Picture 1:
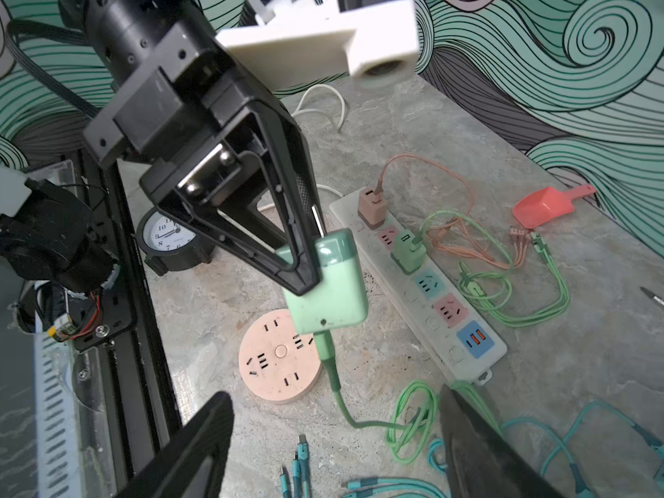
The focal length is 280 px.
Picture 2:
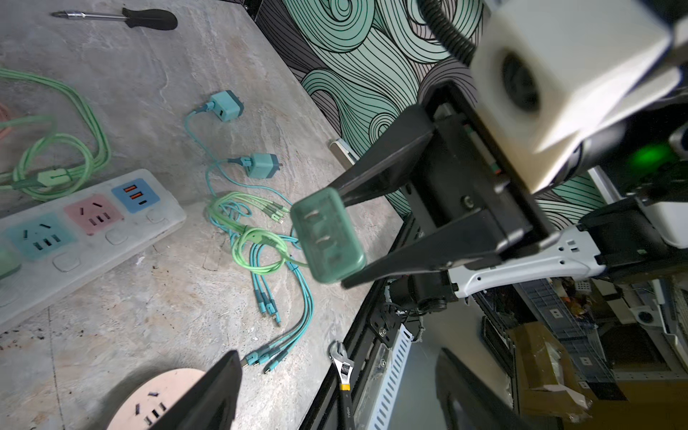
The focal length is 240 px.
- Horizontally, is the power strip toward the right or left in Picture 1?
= right
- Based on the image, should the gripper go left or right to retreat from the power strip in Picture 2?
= right
